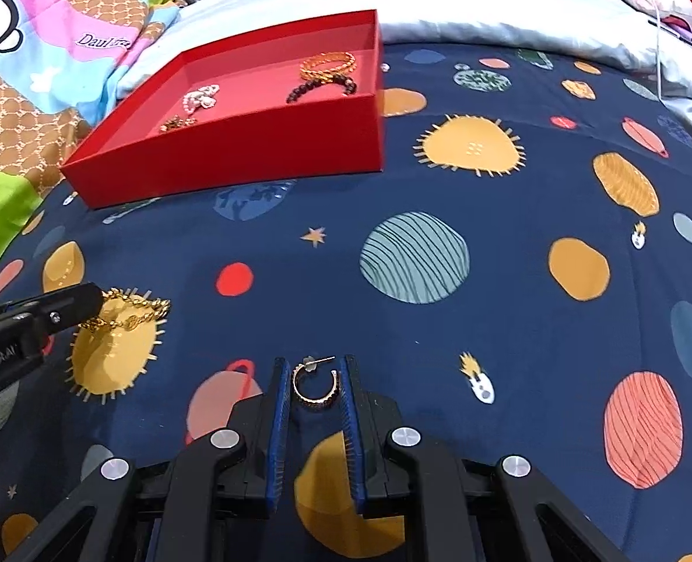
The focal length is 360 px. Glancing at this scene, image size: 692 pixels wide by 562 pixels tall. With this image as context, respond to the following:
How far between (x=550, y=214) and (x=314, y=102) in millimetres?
133

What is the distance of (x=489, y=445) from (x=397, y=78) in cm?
28.9

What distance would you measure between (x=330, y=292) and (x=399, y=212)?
5.5 cm

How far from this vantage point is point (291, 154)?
0.191 m

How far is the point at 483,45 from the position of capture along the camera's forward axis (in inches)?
12.51

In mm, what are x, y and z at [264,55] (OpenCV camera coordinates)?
(-87, -256, 345)

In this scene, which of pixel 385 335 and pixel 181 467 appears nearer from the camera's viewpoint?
pixel 181 467

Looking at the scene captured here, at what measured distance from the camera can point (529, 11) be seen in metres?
0.325

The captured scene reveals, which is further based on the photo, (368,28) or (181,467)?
(368,28)

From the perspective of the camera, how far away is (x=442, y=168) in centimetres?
19.4

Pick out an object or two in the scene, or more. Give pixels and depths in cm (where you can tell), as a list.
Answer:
- red tray [243,151]: 19.1 cm
- gold hoop earring [315,386]
- chain [132,318]

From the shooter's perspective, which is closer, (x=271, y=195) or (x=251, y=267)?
(x=251, y=267)

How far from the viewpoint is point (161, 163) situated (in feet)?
0.655

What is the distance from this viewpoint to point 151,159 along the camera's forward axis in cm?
19.7

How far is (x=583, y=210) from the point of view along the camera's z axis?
163 mm

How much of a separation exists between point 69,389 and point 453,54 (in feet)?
1.388

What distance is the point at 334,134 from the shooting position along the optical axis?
180 millimetres

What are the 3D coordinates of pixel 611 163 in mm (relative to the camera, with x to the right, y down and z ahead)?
(179, -77, 183)
